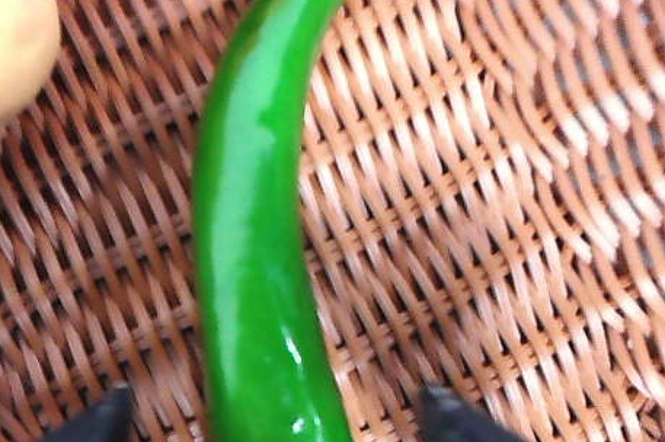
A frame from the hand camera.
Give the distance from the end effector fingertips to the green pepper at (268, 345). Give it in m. Around 0.016 metres
